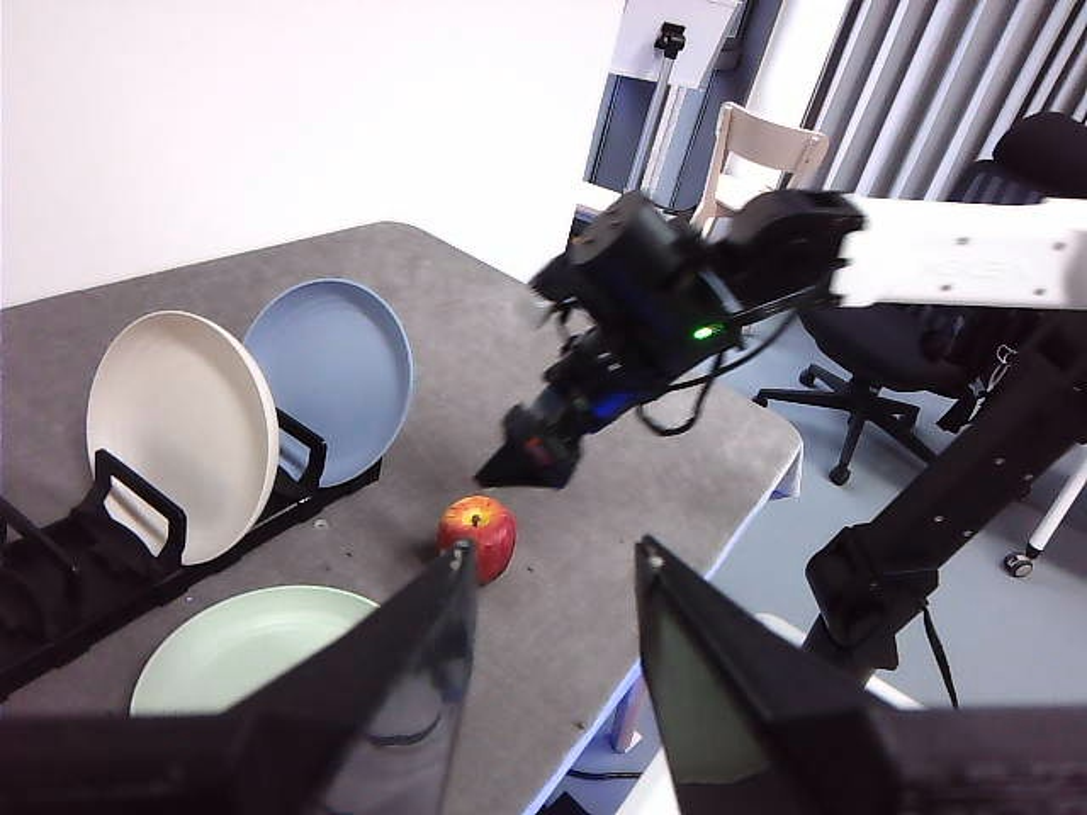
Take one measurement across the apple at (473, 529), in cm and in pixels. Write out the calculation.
True size: about 7.0 cm
Edge pixels: (449, 508), (510, 560)
Size in pixels = sqrt((510 - 449)^2 + (560 - 508)^2) = 80 px
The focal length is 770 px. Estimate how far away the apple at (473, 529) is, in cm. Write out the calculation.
Depth = focal length * true size / size in pixels = 770 * 7.0 / 80 = 67.4 cm
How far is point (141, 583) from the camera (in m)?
0.594
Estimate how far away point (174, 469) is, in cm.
63.5
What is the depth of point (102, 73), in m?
0.827
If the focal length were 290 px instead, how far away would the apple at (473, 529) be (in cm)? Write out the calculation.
Depth = focal length * true size / size in pixels = 290 * 7.0 / 80 = 25.4 cm
